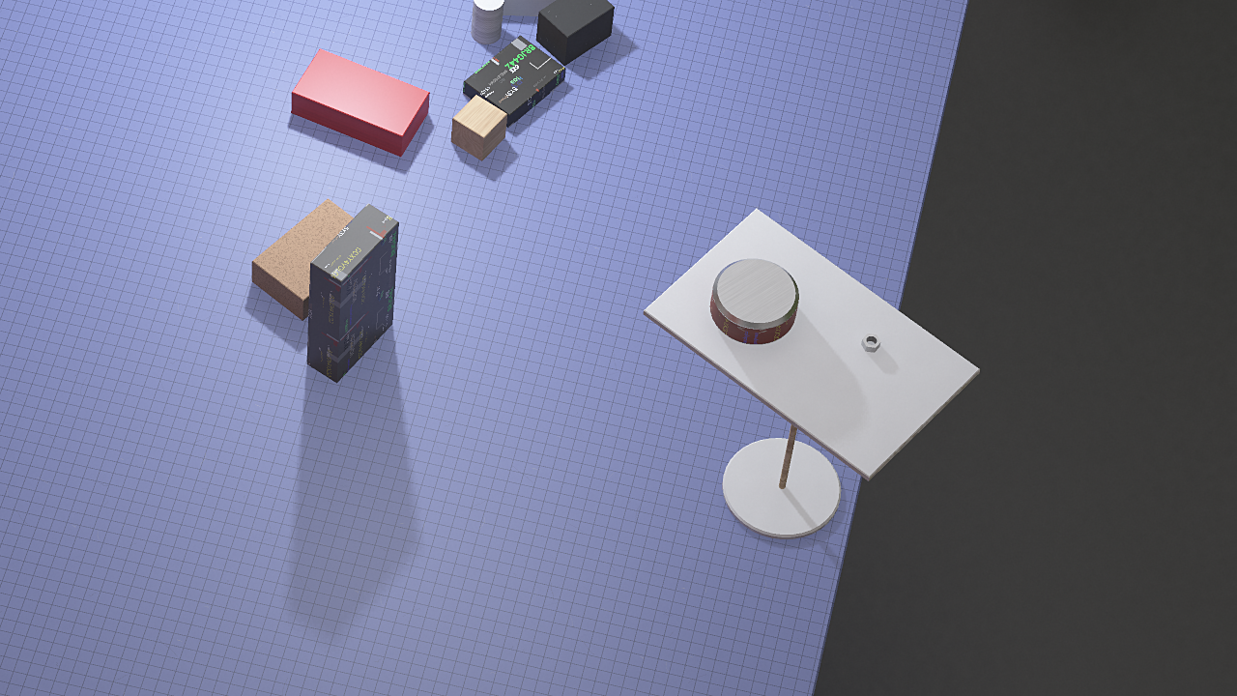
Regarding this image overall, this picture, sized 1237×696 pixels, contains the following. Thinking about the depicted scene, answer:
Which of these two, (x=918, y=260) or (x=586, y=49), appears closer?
(x=586, y=49)

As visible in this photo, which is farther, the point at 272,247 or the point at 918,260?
the point at 918,260

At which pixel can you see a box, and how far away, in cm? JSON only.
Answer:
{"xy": [574, 27], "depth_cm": 457.5}

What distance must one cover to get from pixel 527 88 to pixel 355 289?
0.424 metres

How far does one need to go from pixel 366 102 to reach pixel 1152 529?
4.347 ft

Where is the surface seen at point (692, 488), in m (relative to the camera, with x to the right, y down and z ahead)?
(0.076, 0.145, 4.297)

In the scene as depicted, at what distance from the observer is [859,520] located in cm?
526.2

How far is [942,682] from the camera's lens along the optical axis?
513.3 centimetres

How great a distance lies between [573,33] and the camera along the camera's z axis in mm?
4571

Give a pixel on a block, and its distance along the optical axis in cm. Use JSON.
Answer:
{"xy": [478, 128], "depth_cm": 449.4}

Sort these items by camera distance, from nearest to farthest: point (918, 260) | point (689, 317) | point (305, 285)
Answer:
1. point (689, 317)
2. point (305, 285)
3. point (918, 260)

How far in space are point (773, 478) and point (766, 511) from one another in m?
0.043

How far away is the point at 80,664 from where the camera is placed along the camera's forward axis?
411.8 centimetres

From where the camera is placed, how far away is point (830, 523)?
4.286m

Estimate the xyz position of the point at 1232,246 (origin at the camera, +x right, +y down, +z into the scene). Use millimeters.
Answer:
(819, -136, 5565)

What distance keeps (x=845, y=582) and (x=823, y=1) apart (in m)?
0.855

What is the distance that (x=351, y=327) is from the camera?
4.285 metres

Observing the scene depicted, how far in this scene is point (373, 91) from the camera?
4.518 meters

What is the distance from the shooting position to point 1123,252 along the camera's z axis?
5.543m
